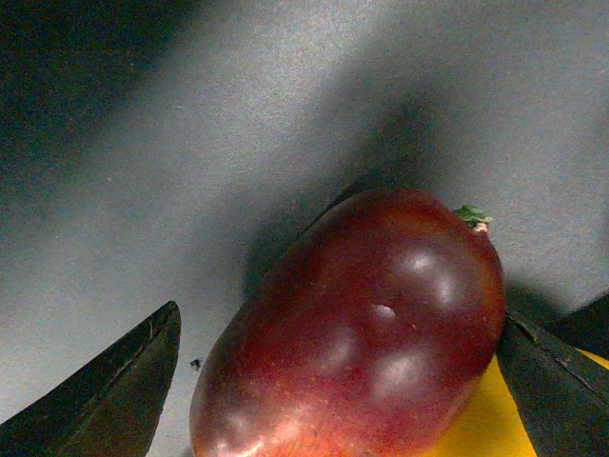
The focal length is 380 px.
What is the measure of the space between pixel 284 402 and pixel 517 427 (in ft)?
0.204

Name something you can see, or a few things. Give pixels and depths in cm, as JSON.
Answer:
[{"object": "shelf", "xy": [239, 143], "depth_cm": 11.8}, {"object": "mango", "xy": [362, 344], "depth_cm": 8.2}]

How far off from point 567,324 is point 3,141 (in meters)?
0.201

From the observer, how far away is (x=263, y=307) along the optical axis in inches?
3.75

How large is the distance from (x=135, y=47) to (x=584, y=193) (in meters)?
0.141

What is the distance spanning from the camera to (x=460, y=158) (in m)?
0.114

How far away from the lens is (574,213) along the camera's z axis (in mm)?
117

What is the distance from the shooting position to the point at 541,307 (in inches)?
5.11

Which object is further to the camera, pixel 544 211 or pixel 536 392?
pixel 544 211

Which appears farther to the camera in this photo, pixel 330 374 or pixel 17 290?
pixel 17 290

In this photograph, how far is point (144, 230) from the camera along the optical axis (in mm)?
132

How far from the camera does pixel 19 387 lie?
16.6cm

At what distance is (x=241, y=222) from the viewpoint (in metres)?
0.128

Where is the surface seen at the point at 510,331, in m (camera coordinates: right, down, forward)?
(0.051, 0.024, 0.092)

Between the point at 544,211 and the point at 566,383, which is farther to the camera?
the point at 544,211

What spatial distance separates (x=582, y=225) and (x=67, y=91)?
166 mm

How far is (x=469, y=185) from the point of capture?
117 mm

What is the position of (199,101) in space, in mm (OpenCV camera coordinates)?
(-32, -40, 114)
